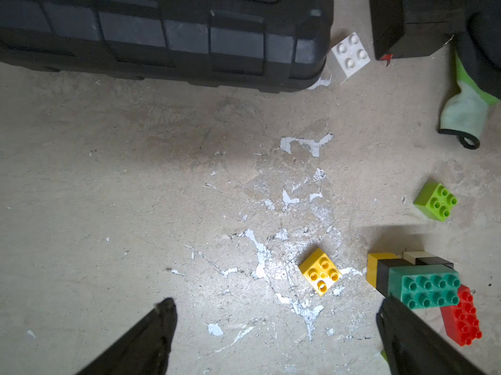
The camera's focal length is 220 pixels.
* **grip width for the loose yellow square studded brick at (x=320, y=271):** 31 millimeters
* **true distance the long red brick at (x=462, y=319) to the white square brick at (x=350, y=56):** 317 millimeters
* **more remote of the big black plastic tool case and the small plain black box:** the small plain black box
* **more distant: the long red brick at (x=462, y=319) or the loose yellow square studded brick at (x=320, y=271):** the long red brick
